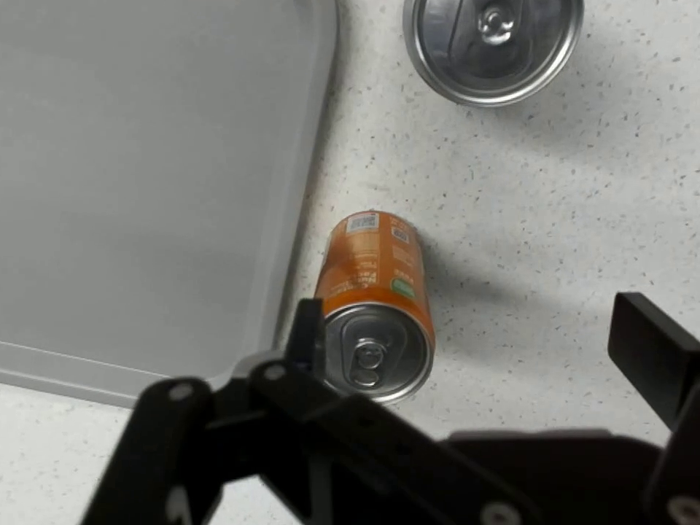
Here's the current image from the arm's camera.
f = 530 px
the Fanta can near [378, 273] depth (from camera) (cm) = 23.4
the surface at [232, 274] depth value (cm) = 32.5
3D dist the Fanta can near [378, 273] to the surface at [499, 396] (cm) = 17.7
